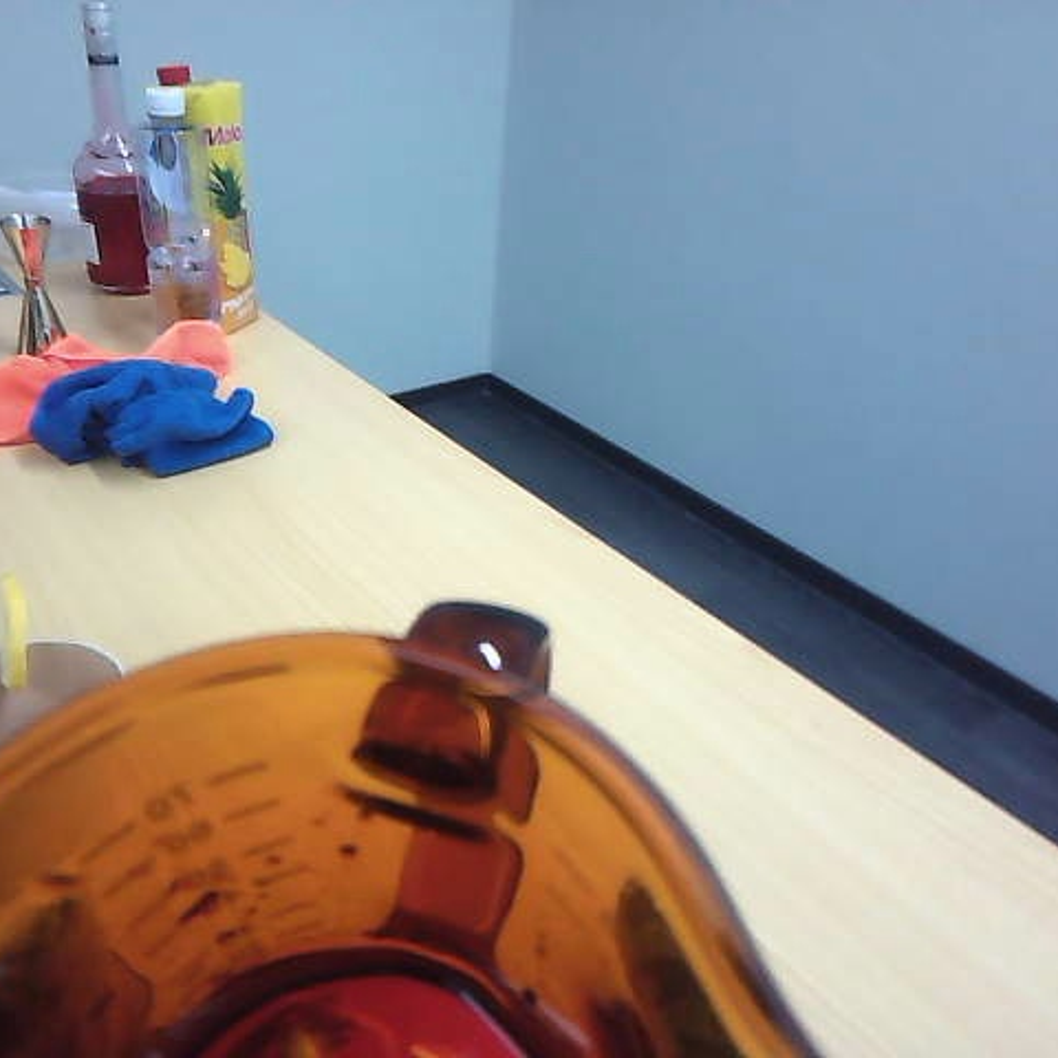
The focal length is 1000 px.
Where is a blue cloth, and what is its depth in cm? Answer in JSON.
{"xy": [153, 413], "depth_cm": 74.0}
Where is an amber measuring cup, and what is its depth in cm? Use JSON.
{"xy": [265, 838], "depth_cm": 8.5}
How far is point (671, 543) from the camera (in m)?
2.15
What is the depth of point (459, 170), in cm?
242.8
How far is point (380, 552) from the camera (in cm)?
68.4
